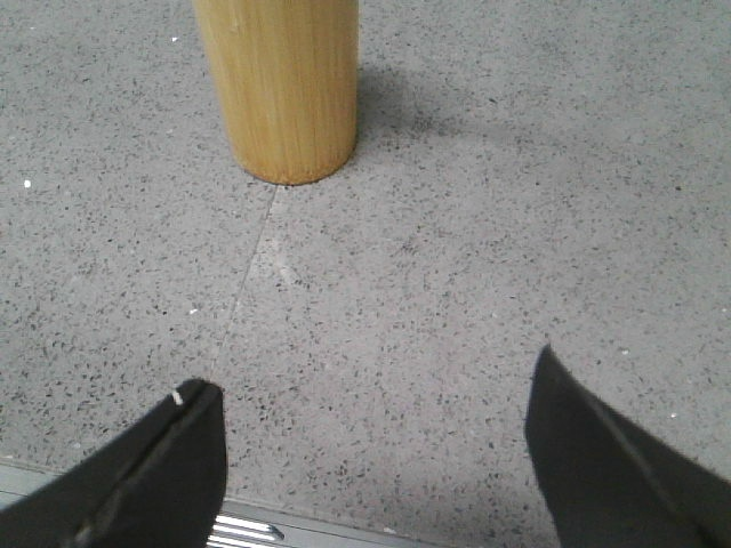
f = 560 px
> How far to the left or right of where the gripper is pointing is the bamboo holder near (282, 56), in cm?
From here, 4.1 centimetres left.
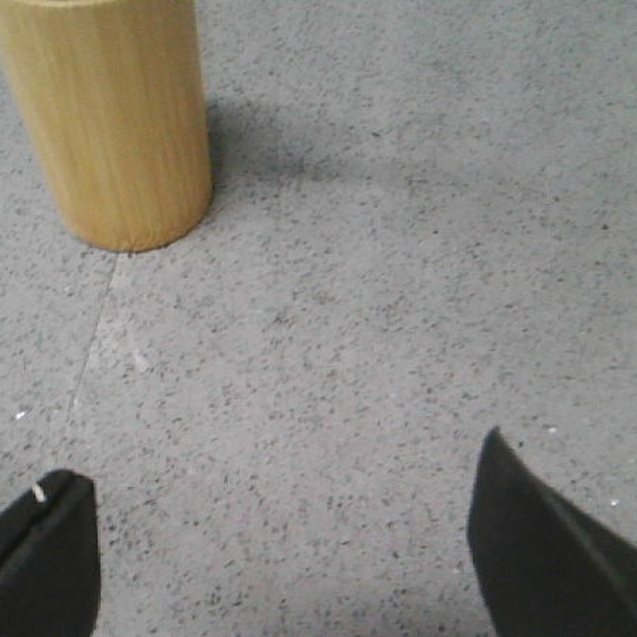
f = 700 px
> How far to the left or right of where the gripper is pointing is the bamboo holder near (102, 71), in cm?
From here, 6.4 centimetres left.
